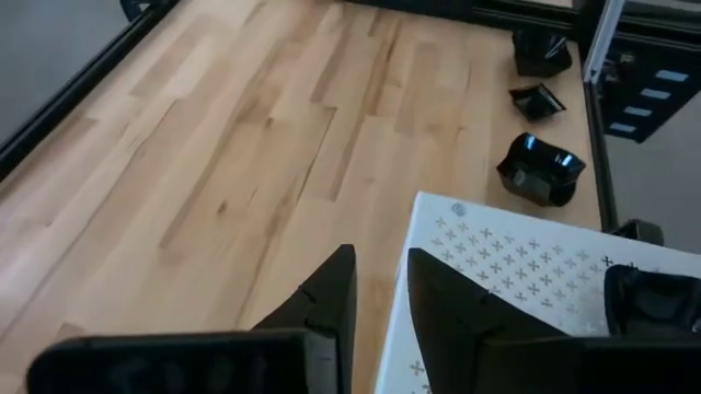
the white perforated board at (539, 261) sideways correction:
right 11 centimeters
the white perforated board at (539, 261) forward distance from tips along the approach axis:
11 centimeters
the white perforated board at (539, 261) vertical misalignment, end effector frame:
down 6 centimeters
